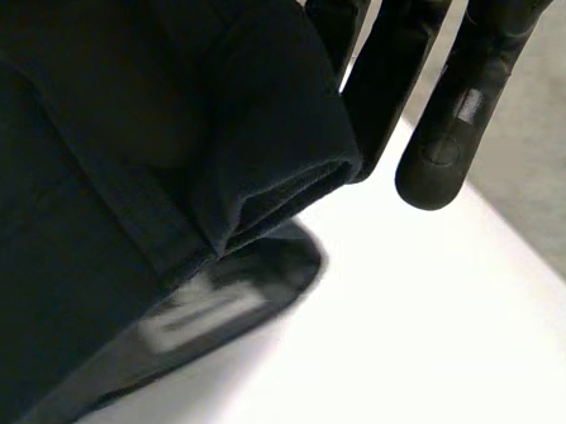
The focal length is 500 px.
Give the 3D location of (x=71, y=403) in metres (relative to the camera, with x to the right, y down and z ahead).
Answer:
(-0.081, 0.073, 0.191)

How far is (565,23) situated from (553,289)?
317 millimetres

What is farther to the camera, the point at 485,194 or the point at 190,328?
the point at 485,194

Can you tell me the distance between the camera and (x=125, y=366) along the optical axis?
0.700 feet

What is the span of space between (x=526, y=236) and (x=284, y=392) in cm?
53.7

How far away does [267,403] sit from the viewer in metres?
0.244

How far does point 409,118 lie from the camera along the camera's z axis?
69.1 centimetres

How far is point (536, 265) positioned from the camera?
24.79 inches

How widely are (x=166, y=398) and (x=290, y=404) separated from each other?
6.8 cm

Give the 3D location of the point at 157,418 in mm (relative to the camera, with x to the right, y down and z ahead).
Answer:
(-52, 85, 207)

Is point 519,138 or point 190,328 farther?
point 519,138

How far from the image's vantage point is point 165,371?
222 millimetres

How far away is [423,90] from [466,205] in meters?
0.167

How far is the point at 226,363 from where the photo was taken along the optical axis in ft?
0.797

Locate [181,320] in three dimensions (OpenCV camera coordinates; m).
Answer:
(-0.050, 0.053, 0.245)

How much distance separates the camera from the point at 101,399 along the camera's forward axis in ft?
0.652

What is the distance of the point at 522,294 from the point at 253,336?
402 mm

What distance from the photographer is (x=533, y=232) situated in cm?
67.0

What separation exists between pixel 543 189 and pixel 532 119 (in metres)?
0.092

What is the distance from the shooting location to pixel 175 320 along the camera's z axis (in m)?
0.243
